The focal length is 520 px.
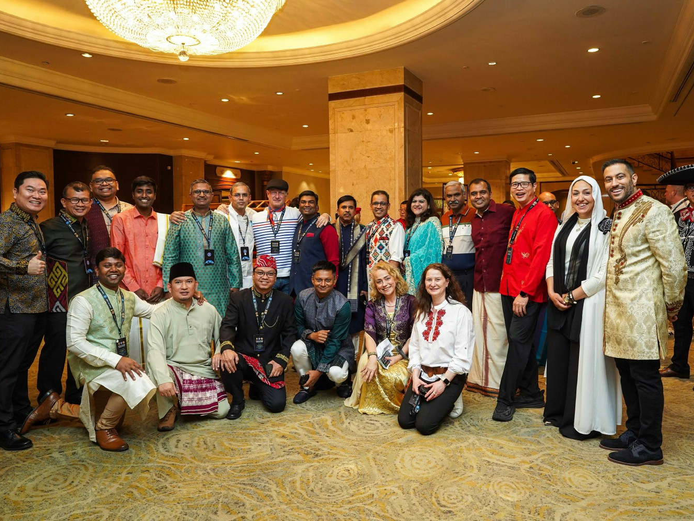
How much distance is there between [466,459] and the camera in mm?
2997

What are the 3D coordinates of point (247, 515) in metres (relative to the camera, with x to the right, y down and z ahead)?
(-0.46, 1.18, 2.41)

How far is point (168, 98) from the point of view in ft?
29.3

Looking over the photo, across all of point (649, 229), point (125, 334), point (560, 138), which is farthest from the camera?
point (560, 138)

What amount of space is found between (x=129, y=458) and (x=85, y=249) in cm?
152

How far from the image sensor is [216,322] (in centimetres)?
389

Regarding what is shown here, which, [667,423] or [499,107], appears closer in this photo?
[667,423]

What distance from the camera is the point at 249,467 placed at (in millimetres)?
2900

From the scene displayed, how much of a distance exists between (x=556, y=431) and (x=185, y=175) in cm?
1259

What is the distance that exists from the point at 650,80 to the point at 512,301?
5996mm

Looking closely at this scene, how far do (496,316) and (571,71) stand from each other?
4869mm

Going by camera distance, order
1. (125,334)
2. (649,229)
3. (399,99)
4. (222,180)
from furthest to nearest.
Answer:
(222,180) → (399,99) → (125,334) → (649,229)

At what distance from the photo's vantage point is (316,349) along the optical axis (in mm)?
4203

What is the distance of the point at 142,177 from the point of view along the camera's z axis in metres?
4.11

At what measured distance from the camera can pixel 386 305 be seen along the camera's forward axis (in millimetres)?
3963

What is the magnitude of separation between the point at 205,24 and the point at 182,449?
375 centimetres

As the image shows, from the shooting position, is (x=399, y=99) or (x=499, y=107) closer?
(x=399, y=99)

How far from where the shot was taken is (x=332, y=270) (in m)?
4.11

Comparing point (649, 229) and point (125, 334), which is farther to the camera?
point (125, 334)

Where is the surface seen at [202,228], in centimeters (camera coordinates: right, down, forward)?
(-119, -26, 430)

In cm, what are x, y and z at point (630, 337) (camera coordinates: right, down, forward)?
(156, 42, 287)

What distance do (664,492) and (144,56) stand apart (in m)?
6.90

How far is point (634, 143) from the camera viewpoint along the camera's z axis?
497 inches
